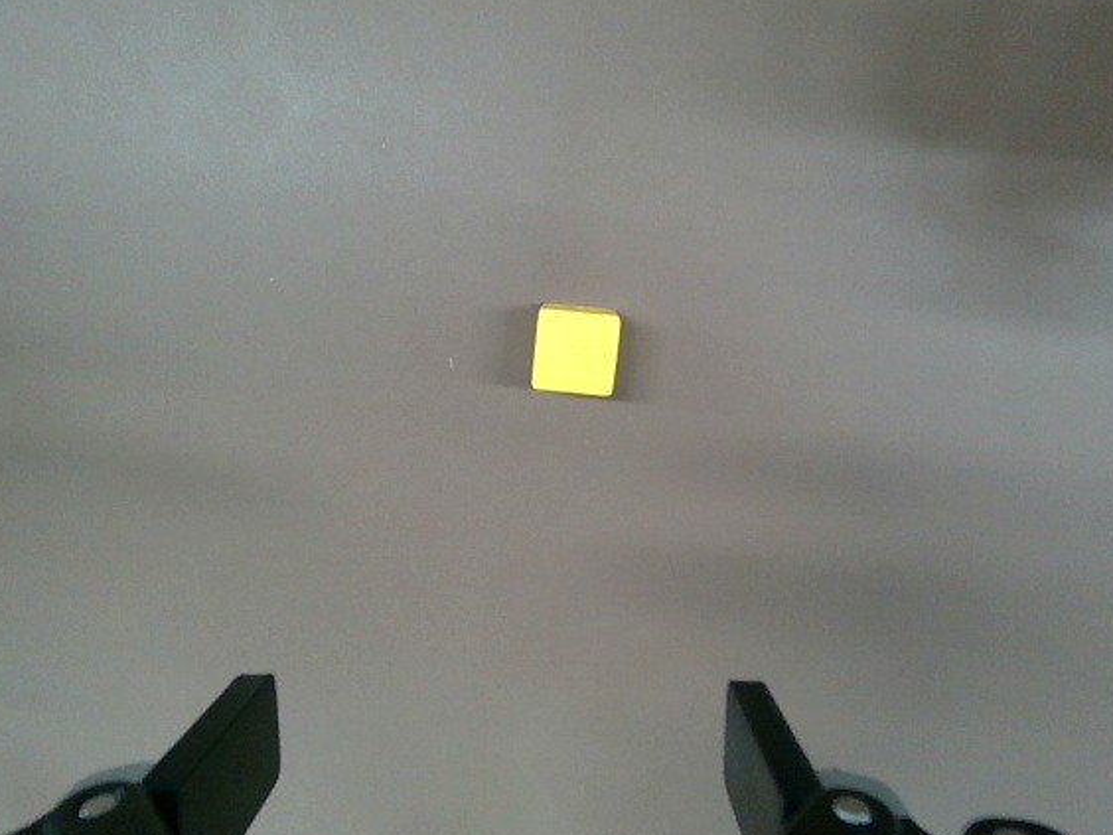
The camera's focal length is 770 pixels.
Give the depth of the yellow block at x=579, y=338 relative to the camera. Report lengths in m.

0.458 metres

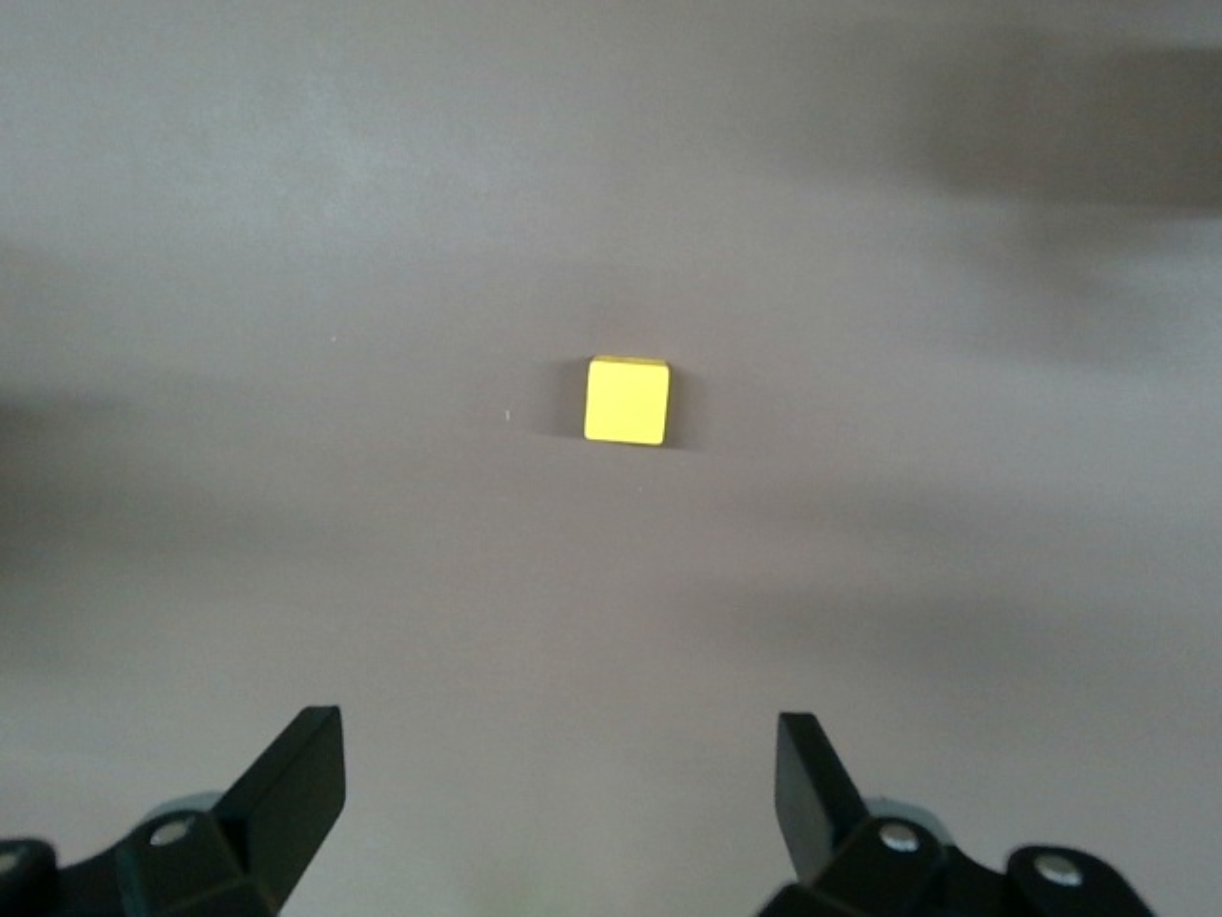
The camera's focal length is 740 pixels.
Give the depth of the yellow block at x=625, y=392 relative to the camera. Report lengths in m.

0.459 metres

